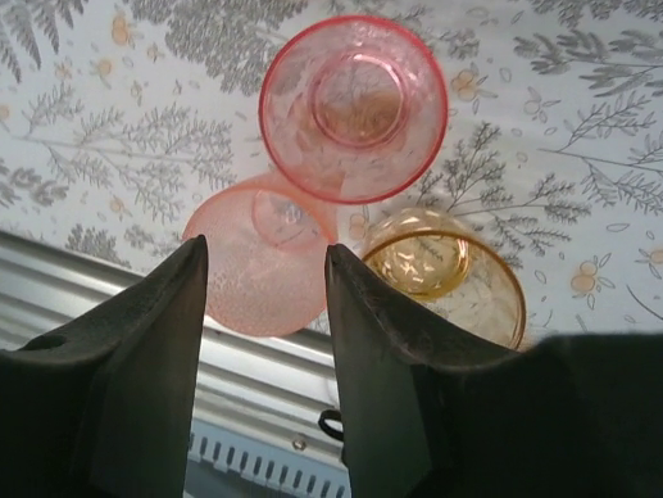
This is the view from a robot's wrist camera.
Is it the amber tumbler seen at (443, 275) or the pale pink tumbler seen at (244, 254) that is farther from the gripper's fingertips? The amber tumbler
Would the red-pink tumbler seen at (353, 112) need to move right or left in this photo to end up aligned with the gripper? Left
Should the red-pink tumbler seen at (353, 112) go down or up in the frame in order to reach the amber tumbler seen at (443, 275)? Down
